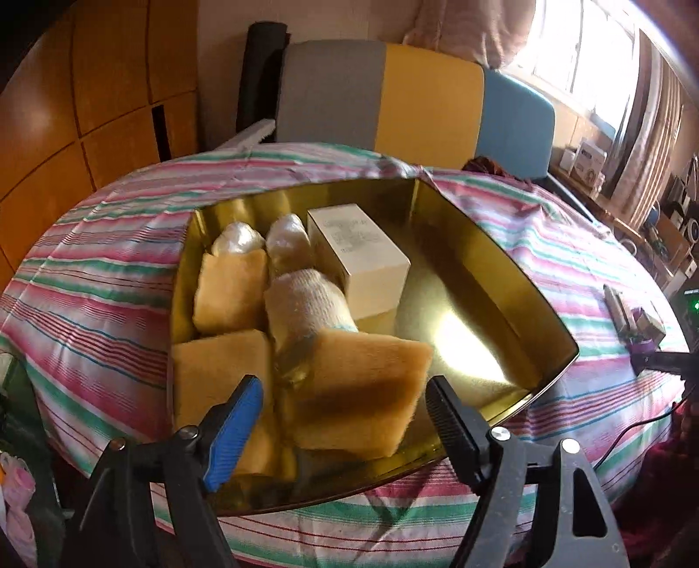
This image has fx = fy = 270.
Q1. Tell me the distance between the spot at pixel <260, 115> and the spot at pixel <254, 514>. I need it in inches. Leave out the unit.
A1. 46

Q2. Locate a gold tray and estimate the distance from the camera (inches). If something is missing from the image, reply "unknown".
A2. <503, 280>, 9 in

